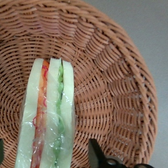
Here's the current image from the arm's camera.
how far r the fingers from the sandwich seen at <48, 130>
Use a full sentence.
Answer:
The gap from the gripper tips to the sandwich seen at <48, 130> is around 2.5cm.
